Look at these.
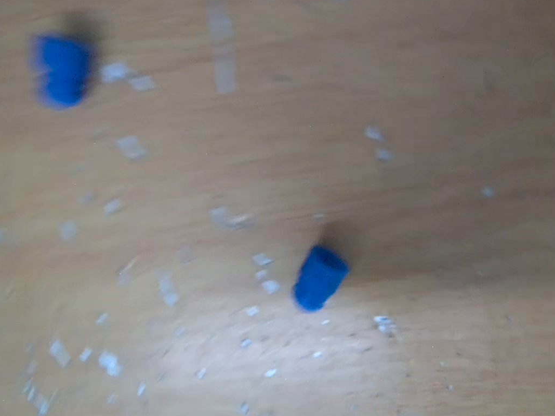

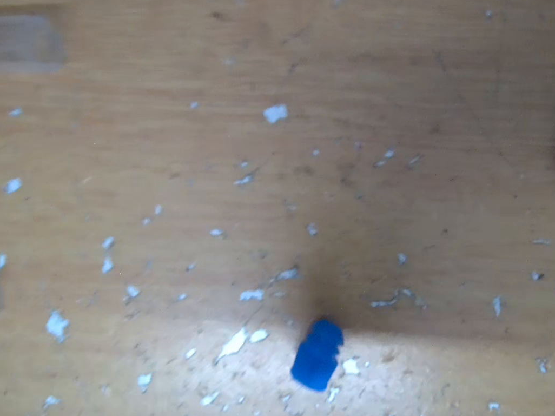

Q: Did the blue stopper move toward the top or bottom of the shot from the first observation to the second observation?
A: bottom
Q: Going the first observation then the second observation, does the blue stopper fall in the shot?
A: yes
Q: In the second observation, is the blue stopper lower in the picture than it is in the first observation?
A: yes
